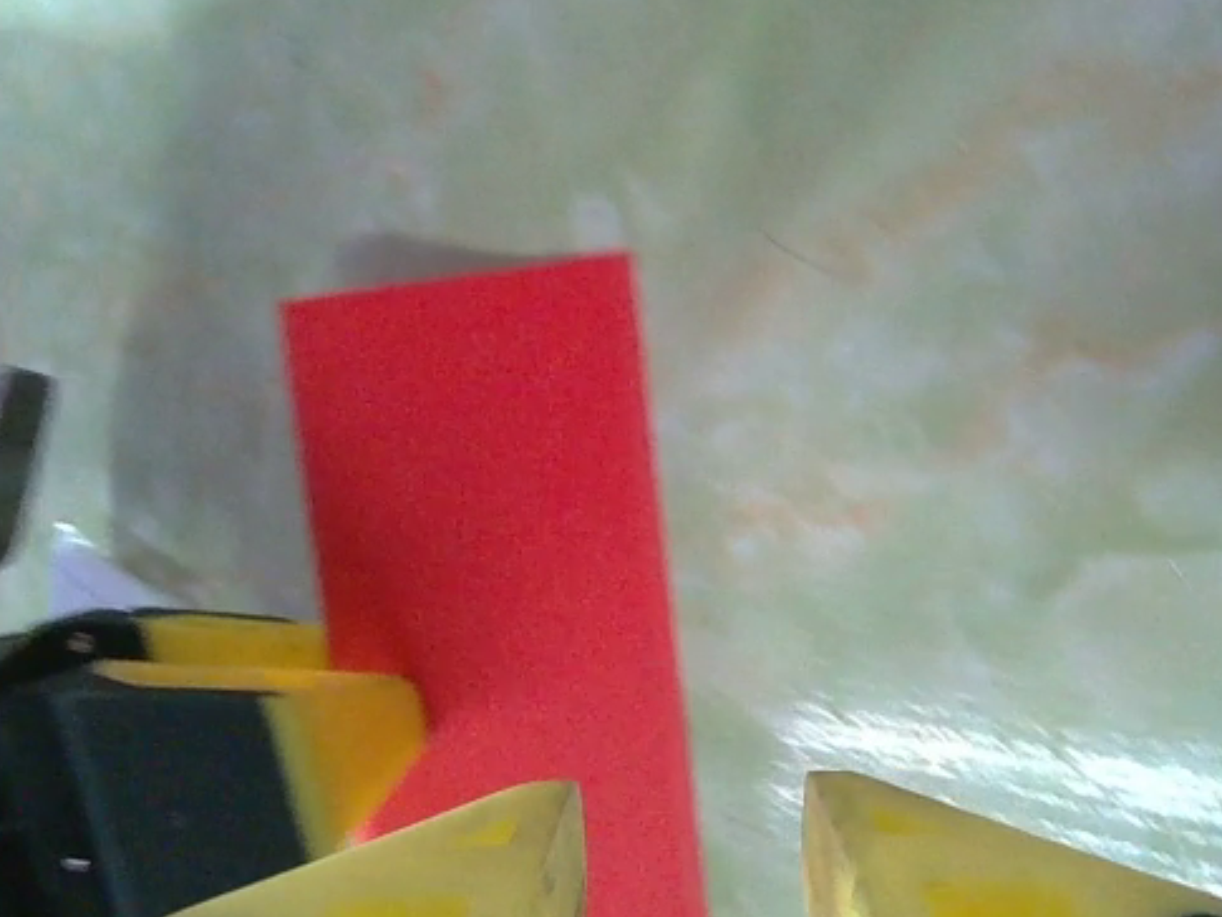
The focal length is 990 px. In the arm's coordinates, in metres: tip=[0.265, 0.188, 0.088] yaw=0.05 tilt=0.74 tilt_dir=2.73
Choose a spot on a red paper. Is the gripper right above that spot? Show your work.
Red paper: pixel (474, 427)
Spot straight below the gripper: (999, 622)
Gap right in the picture ≈ -0.114 m
Gap up in the picture ≈ 0.025 m
Picture right, in the arm's axes = (cos(yaw), sin(yaw)) = (cos(0.05), sin(0.05)) = (0.999, 0.050)
Picture up, in the arm's axes = (-sin(yaw), cos(yaw)) = (-0.050, 0.999)
Move = gap right × picture right + gap up × picture up = -0.114 × (0.999, 0.050) + 0.025 × (-0.050, 0.999) = (-0.115, 0.019) m
Goal = tip + move = (0.265, 0.188) + (-0.115, 0.019) = (0.150, 0.207) m
Length of the move = √((-0.115)² + 0.019²) = 0.117 m
Lined up (within 0.02 m)? 0.117 ≥ 0.02, so no
